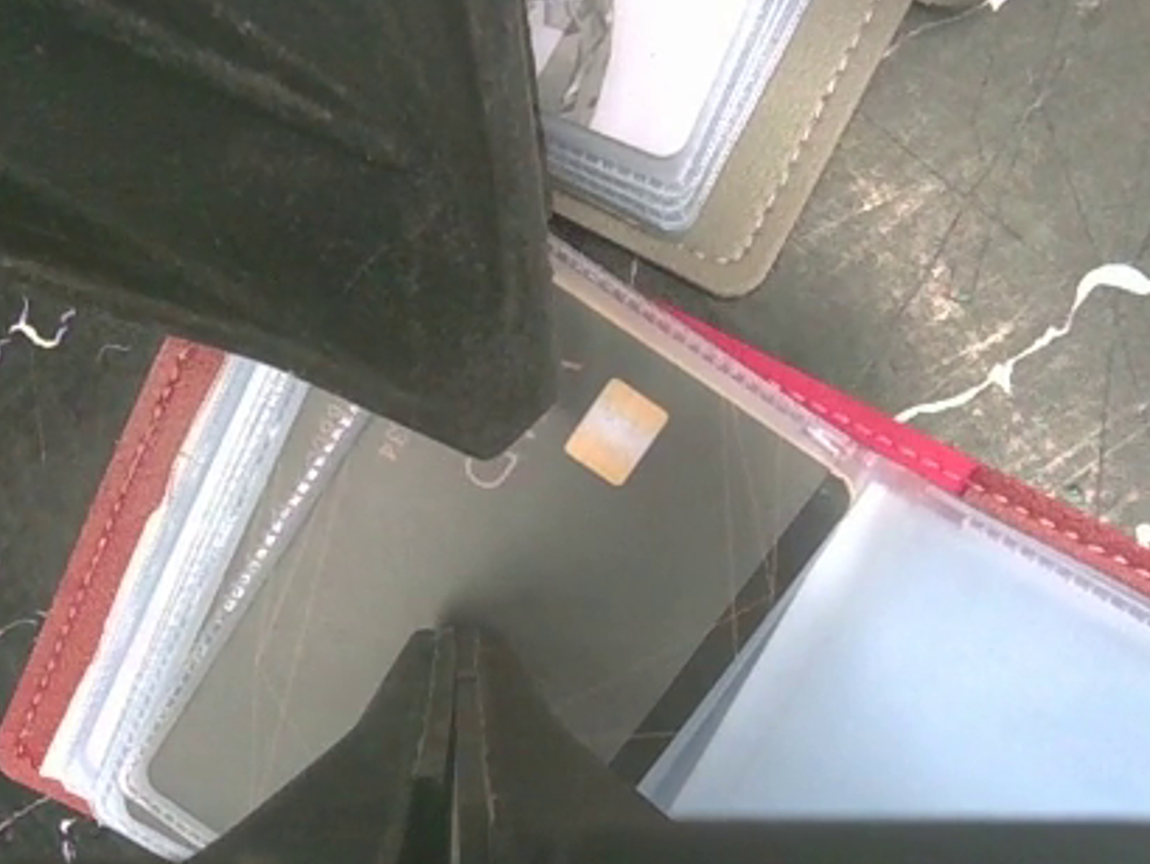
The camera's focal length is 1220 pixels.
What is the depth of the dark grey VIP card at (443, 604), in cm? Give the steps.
Real size: about 6.0 cm
Endpoints: (266, 488), (660, 747)
Size in pixels = sqrt((660 - 266)^2 + (747 - 488)^2) = 472 px
Distance = focal length * real size / size in pixels = 1220 * 6.0 / 472 = 15.5 cm
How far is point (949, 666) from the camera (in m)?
0.141
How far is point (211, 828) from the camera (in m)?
0.165
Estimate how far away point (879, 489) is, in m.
0.145
